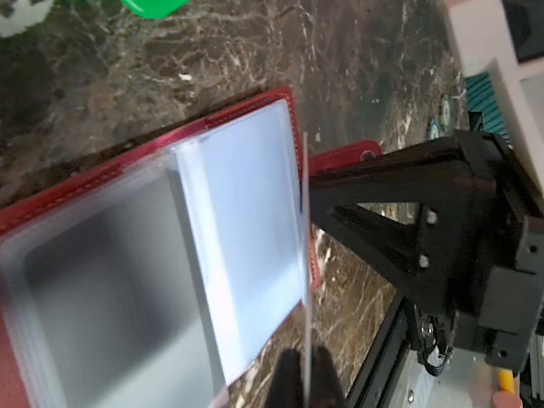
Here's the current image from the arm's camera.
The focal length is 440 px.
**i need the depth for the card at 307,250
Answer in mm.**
229 mm

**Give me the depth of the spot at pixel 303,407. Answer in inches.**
3.2 in

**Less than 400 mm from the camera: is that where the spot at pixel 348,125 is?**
Yes

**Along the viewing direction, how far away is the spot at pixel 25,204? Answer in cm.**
12.1 cm

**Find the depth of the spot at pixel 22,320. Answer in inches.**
4.8 in

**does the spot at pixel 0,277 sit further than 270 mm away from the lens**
No

